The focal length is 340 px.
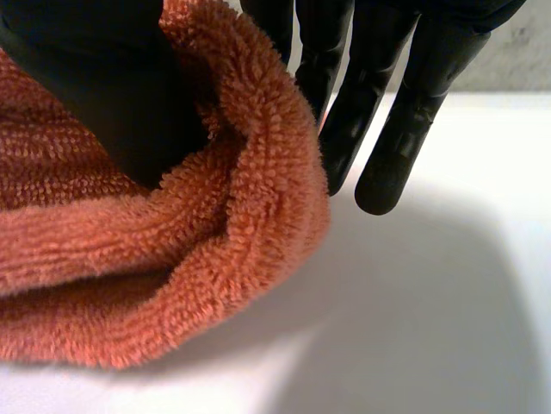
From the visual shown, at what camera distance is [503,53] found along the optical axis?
1.515ft
